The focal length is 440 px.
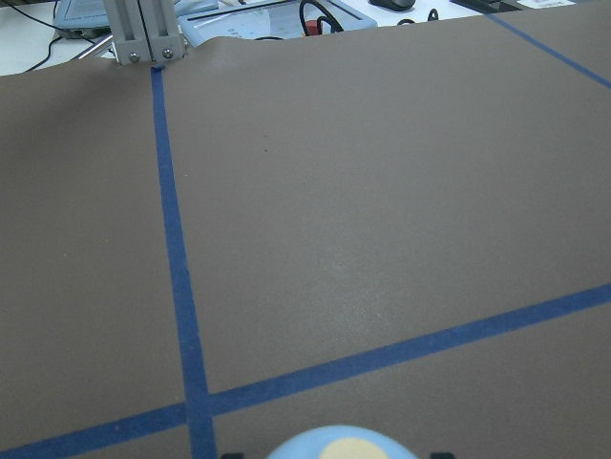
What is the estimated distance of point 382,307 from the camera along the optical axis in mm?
226

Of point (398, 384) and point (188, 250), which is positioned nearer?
point (398, 384)

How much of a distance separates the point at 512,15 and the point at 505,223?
387mm

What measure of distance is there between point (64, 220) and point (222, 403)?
6.58 inches

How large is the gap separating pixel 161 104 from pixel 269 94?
0.310ft

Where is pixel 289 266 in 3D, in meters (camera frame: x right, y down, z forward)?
(-0.009, 0.020, 0.248)

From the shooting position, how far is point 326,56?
17.85 inches

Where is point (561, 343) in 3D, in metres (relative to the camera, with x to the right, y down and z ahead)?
(0.121, 0.053, 0.209)

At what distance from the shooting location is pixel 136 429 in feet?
0.601

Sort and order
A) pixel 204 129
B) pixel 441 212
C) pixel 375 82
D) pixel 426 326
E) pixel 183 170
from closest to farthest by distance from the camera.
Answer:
pixel 426 326
pixel 441 212
pixel 183 170
pixel 204 129
pixel 375 82

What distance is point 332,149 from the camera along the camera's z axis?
0.332 m

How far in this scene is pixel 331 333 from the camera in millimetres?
215

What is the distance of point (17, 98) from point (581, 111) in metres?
0.493

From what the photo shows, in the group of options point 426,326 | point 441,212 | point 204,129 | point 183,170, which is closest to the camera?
point 426,326

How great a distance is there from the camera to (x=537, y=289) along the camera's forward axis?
23.3 centimetres

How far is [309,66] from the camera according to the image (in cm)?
43.7

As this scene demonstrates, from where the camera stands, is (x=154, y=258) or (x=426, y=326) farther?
(x=154, y=258)

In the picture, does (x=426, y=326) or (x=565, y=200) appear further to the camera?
(x=565, y=200)

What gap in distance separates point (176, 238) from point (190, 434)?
0.391 feet

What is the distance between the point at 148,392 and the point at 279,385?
5.8cm

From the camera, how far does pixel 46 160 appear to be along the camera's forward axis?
0.329 m

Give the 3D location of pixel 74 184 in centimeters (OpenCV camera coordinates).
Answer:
(-16.0, -3.3, 30.7)

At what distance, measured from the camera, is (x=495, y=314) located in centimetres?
22.2
